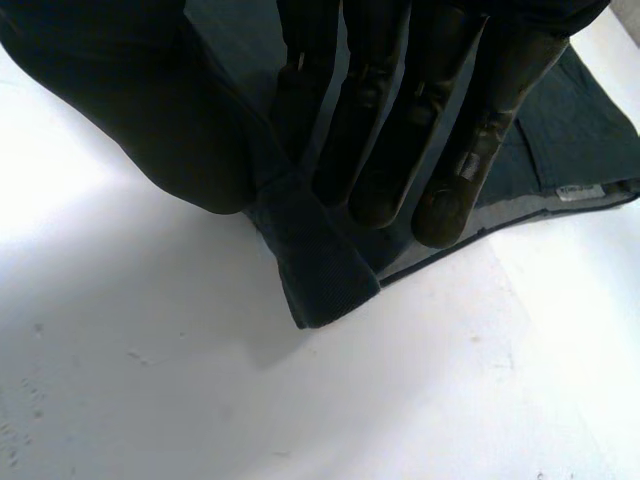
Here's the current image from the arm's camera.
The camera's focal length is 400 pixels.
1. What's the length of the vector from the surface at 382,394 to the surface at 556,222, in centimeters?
Around 20.0 centimeters
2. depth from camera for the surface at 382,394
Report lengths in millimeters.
Around 173 millimeters
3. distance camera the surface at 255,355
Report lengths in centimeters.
Around 15.7 centimeters
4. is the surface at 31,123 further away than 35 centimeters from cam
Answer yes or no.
No
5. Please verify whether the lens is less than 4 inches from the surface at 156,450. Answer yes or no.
No
